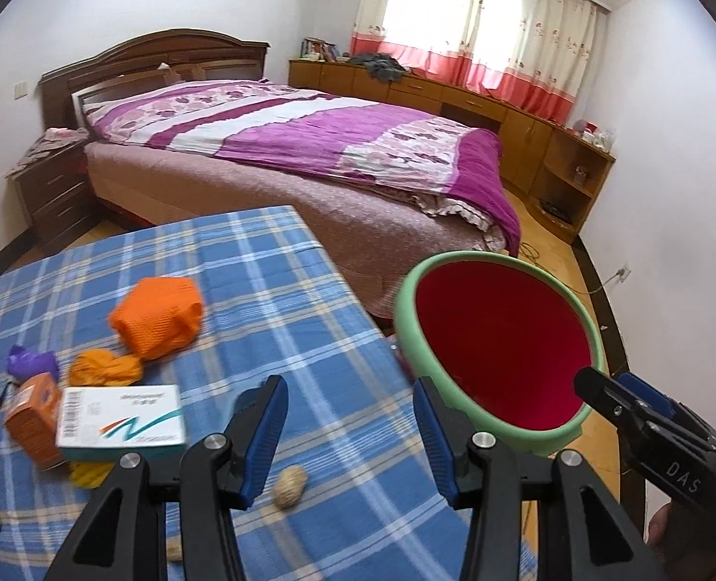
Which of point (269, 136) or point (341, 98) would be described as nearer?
point (269, 136)

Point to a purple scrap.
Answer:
(30, 361)

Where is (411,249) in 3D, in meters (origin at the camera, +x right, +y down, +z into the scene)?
(0.121, -0.094, 0.684)

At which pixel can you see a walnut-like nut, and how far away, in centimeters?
[289,486], 15.4 centimeters

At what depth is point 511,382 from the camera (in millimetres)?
412

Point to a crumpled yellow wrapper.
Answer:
(105, 367)

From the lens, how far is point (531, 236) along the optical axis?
1.873 metres

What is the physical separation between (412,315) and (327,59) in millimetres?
3546

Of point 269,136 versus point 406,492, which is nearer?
point 406,492

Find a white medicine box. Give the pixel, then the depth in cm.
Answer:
[121, 420], 13.1 cm

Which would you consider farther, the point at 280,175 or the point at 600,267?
the point at 600,267

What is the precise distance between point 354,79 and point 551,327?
314.3 cm

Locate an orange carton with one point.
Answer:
[35, 420]

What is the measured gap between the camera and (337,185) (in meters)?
0.743

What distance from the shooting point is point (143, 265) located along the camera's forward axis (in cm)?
29.3

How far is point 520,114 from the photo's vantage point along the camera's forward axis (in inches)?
83.65

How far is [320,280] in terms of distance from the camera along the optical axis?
1.059ft

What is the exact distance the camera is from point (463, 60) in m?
2.250

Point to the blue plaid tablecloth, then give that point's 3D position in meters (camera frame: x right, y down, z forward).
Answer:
(268, 293), at (-0.089, 0.003, 0.295)

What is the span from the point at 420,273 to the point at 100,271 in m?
0.377

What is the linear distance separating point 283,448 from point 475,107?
303.9 centimetres

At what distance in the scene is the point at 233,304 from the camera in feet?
0.906

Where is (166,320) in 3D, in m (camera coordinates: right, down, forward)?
(-0.153, 0.023, 0.209)
